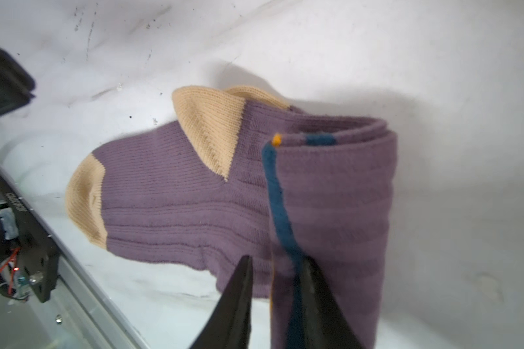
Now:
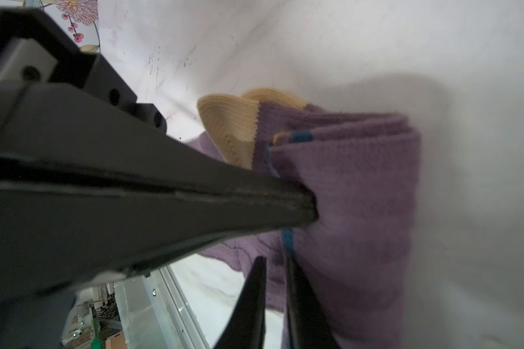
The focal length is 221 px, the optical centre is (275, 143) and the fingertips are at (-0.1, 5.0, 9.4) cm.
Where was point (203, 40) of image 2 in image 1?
[186, 1]
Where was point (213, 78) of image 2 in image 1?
[197, 48]
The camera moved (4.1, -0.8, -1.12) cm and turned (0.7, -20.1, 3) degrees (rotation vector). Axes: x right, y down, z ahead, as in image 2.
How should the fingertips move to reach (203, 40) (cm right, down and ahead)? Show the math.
Match in image 1: (186, 1)
Lens distortion: small
With the camera's turn undone = (186, 1) rotated by (-0.7, 20.1, -3) degrees = (262, 18)
Shift in x = 262 - 203 = 59 px
Pixels from centre = 262 - 275 = -13 px
Depth = (focal length * move right - pixels from centre * move ahead) / shift = (221 * 4.1 - (-13) * (-1.12)) / 59 = (906.1 - 14.56) / 59 = 891.54 / 59 = 15.1 cm
Right of the camera ~ -4.9 cm
Down from the camera ~ -6.6 cm
Offset = (right, down, depth) - fingertips = (-4.9, -6.6, 15.1) - (-0.1, 5.0, 9.4) = (-4.8, -11.6, 5.7) cm
Would closing now pinch that exact spot? no
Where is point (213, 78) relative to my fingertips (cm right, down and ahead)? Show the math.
Match in image 1: (197, 48)
Lens distortion: small
With the camera's turn undone = (197, 48) rotated by (-0.7, 20.1, -3) degrees = (273, 59)
Shift in x = 273 - 213 = 60 px
Pixels from centre = 273 - 275 = -2 px
Depth = (focal length * move right - pixels from centre * move ahead) / shift = (221 * 4.1 - (-2) * (-1.12)) / 60 = (906.1 - 2.24) / 60 = 903.86 / 60 = 15.1 cm
Right of the camera ~ -4.2 cm
Down from the camera ~ -4.2 cm
Offset = (right, down, depth) - fingertips = (-4.2, -4.2, 15.1) - (-0.1, 5.0, 9.4) = (-4.1, -9.2, 5.7) cm
Would closing now pinch that exact spot? no
